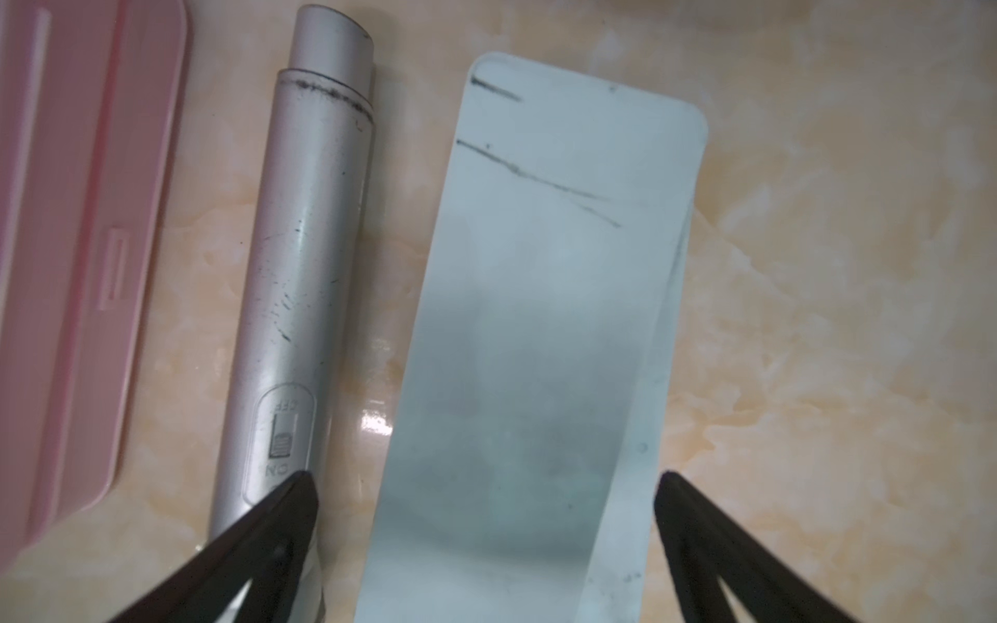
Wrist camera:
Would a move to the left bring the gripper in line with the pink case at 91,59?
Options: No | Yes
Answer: Yes
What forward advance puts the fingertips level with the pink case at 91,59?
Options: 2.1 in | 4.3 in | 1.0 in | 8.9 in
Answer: 2.1 in
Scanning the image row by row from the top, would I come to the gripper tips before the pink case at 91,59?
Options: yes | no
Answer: no
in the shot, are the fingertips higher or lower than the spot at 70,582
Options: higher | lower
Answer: higher
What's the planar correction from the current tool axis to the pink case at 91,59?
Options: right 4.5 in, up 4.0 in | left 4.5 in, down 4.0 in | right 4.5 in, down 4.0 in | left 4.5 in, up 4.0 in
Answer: left 4.5 in, up 4.0 in
